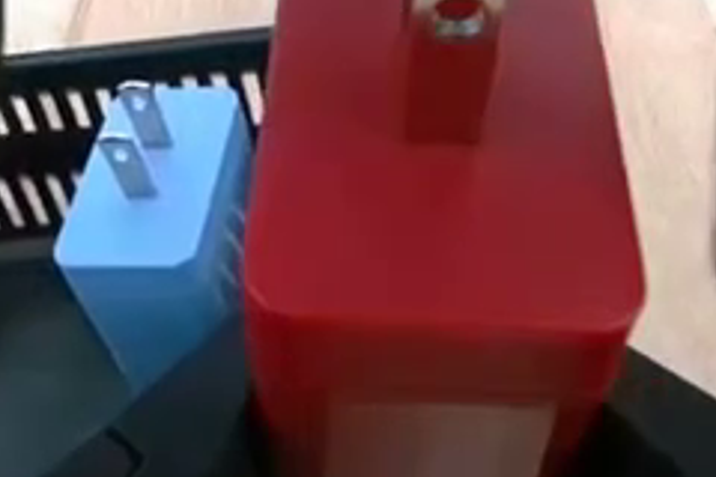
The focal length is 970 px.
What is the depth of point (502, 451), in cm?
7.9
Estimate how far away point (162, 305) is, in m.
0.174
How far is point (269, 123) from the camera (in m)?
0.079
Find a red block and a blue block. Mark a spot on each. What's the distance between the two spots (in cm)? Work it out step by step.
Red block: at (443, 225), depth ~ 7.1 cm
Blue block: at (144, 248), depth ~ 16.8 cm
Gap across the image ~ 3.8 cm
Depth gap = 16.8 - 7.1 = 9.7 cm
Straight-line distance = sqrt(gap across the image**2 + depth gap**2) = sqrt(3.8**2 + 9.7**2) = 10.4 cm
